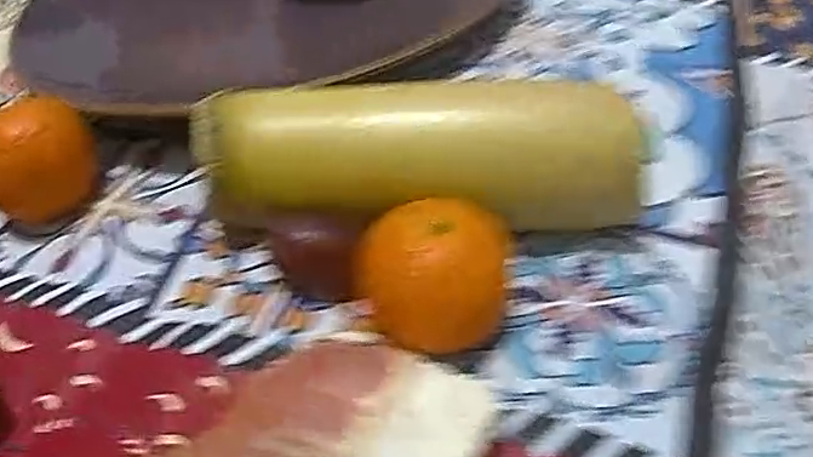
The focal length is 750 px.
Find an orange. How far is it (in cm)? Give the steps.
Location: (433, 262)
Endpoints: (355, 265), (507, 284)
Size in the image = sqrt((507 - 355)^2 + (284 - 265)^2) = 153 px
Real size ≈ 3.2 cm
Distance from the camera = focal length * real size / size in the image = 750 * 3.2 / 153 = 15.7 cm
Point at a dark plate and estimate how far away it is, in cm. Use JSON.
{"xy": [116, 38], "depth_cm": 26.9}
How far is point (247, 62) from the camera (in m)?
0.24
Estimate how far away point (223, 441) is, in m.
0.14
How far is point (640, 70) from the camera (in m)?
0.20
